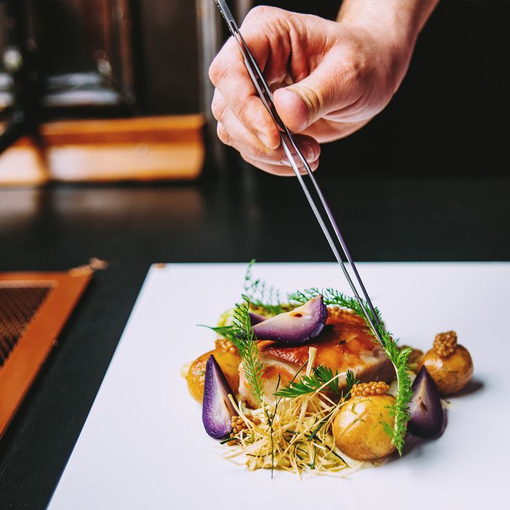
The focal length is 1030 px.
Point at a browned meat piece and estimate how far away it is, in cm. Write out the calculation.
Location: (330, 353)
Edge pixels: (240, 371), (379, 345)
Apparent span = √((379 − 240)² + (371 − 345)²) = 141 px
True span ≈ 9.2 cm
Distance from the camera = focal length × true span ÷ apparent span = 1030 × 9.2 ÷ 141 = 67.2 cm
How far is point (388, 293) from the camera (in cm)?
81.5
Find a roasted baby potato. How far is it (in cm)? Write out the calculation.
Location: (448, 364)
Edge pixels: (441, 332), (454, 392)
Apparent span = √((454 − 441)² + (392 − 332)²) = 61 px
True span ≈ 4.0 cm
Distance from the camera = focal length × true span ÷ apparent span = 1030 × 4.0 ÷ 61 = 67.5 cm
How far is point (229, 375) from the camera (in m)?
0.689
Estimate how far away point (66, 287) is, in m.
0.882
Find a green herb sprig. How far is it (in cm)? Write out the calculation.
Location: (389, 351)
Edge pixels: (332, 289), (405, 440)
Apparent span = √((405 − 332)² + (440 − 289)²) = 168 px
True span ≈ 10.5 cm
Distance from the camera = focal length × true span ÷ apparent span = 1030 × 10.5 ÷ 168 = 64.4 cm
